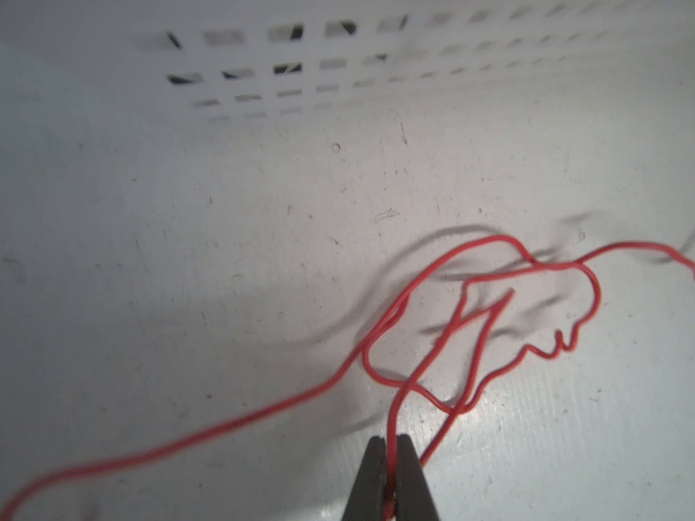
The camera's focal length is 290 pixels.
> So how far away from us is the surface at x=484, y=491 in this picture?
The camera depth at the surface at x=484, y=491 is 0.113 m.
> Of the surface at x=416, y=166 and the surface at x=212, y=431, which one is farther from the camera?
Of the surface at x=212, y=431 and the surface at x=416, y=166, the one farther from the camera is the surface at x=416, y=166.
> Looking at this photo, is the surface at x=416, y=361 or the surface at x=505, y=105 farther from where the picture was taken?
Looking at the surface at x=416, y=361 and the surface at x=505, y=105, the one further back is the surface at x=505, y=105.
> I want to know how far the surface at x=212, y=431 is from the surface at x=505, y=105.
As the crow flies, the surface at x=212, y=431 to the surface at x=505, y=105 is 0.179 m.
